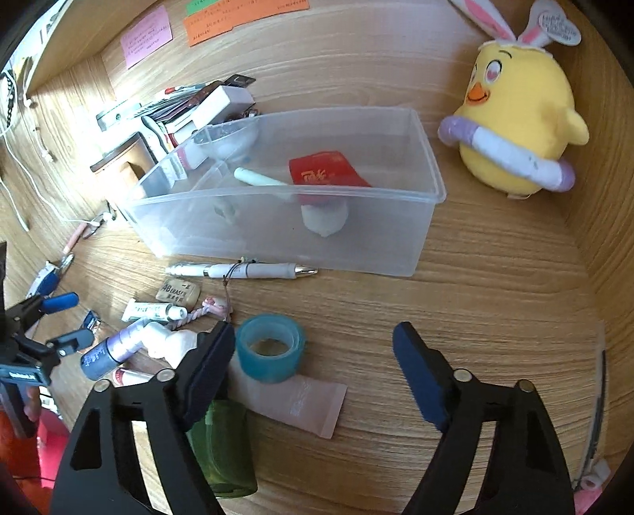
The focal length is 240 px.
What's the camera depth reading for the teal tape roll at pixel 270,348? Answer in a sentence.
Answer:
Along the camera's viewing axis, the teal tape roll at pixel 270,348 is 149 millimetres out.
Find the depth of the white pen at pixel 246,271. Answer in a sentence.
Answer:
The estimated depth of the white pen at pixel 246,271 from the camera is 184 millimetres.
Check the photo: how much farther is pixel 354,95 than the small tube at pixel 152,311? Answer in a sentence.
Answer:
In this image, pixel 354,95 is behind the small tube at pixel 152,311 by roughly 120 millimetres.
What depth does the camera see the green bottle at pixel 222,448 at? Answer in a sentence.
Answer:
Relative to the camera, the green bottle at pixel 222,448 sits at a depth of 87 millimetres.
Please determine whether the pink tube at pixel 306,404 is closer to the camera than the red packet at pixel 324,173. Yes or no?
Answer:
yes
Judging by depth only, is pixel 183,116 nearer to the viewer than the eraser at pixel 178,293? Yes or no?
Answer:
no
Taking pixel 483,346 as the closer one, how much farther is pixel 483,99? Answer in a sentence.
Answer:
The additional distance from the camera to pixel 483,99, beyond pixel 483,346, is 26 millimetres.
